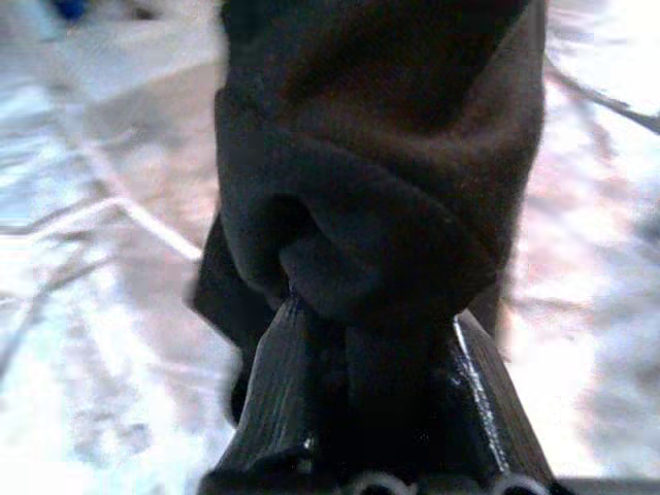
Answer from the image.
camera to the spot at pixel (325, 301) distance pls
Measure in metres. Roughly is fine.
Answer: 0.06 m
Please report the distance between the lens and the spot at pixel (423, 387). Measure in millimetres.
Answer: 62 mm
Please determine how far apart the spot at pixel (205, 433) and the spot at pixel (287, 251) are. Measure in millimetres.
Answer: 752 mm
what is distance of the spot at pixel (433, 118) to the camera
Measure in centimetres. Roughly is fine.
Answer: 6 cm
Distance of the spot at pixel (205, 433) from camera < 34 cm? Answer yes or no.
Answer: no
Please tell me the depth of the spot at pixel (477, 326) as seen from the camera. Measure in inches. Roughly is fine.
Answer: 3 in
